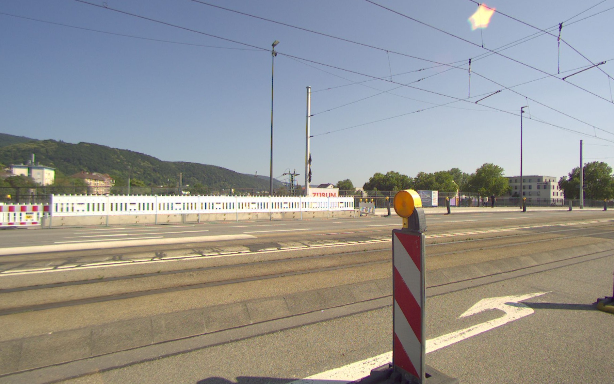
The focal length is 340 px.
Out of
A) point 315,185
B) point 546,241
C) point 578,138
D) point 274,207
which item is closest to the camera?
point 546,241

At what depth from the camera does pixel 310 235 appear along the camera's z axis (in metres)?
9.92

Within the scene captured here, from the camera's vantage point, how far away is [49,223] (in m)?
15.0

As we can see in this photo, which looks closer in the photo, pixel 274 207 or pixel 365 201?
pixel 274 207

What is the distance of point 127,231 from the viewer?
40.9ft

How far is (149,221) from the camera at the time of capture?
56.0ft

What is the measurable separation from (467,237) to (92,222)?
15985 millimetres

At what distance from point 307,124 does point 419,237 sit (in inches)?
724

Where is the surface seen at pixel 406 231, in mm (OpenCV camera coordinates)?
(3212, 1225, 10793)

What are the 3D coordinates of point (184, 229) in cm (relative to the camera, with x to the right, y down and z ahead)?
(-486, 142, 1334)

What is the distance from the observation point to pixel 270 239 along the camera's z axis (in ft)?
29.6

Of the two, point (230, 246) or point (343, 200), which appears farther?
point (343, 200)

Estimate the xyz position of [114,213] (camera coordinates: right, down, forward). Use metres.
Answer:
(-9.38, 1.01, 16.32)

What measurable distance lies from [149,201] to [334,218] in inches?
399

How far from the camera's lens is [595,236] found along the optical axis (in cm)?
995

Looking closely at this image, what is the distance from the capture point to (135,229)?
42.6ft

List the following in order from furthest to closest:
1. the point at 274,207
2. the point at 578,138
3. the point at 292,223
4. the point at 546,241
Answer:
the point at 578,138 > the point at 274,207 > the point at 292,223 > the point at 546,241

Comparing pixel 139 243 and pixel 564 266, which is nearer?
pixel 564 266

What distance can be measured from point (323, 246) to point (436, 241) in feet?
10.0

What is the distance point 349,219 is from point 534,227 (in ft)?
29.9

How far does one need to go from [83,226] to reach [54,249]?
8.84 metres

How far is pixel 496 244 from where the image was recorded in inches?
331

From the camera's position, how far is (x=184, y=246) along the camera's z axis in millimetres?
7749
